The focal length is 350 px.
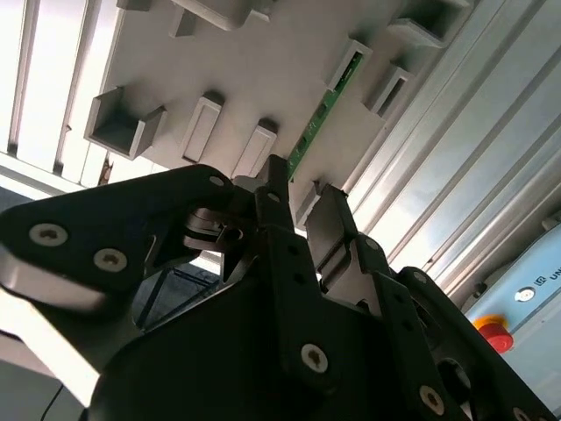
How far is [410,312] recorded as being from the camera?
0.091m

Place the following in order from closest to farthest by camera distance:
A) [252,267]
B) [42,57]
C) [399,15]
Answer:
[252,267] < [399,15] < [42,57]

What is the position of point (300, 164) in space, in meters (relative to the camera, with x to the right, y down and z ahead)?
(0.018, -0.036, 0.293)

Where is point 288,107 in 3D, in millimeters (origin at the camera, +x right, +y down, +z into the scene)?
(7, -78, 271)

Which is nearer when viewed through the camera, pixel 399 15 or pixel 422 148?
pixel 399 15

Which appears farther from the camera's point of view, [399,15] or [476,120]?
[476,120]

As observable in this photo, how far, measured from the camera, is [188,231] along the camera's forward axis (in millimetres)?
105

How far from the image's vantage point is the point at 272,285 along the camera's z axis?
0.078 metres

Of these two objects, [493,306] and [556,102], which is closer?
[556,102]

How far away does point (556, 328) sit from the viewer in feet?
1.122

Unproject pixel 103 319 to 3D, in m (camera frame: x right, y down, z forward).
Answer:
(-0.035, 0.022, 0.068)

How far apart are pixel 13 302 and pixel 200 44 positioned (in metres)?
0.230

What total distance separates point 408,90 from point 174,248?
0.772 feet

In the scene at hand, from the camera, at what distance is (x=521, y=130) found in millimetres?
281

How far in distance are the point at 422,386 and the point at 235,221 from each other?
0.066 m

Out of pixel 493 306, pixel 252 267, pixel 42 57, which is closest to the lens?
pixel 252 267

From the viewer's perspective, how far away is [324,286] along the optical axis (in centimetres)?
12.7

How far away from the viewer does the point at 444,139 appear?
0.286 m

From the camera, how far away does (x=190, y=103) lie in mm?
271

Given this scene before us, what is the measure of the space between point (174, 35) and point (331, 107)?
0.372 feet

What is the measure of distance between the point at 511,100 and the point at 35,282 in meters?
0.323

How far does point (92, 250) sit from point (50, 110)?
0.277 m

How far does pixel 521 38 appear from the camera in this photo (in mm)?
249
